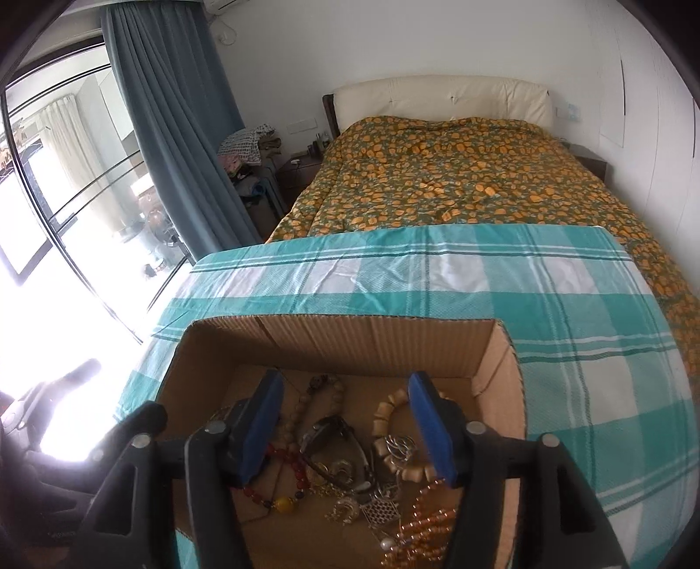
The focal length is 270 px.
nearest to cam (the point at (337, 159)|the point at (322, 344)):
the point at (322, 344)
distance between the point at (315, 499) and the point at (366, 97):
205.6 centimetres
spatial distance the point at (419, 482) to the point at (337, 159):
175.9 centimetres
distance camera to the point at (315, 499):
18.8 centimetres
the point at (366, 97) camera range:
147.0 centimetres
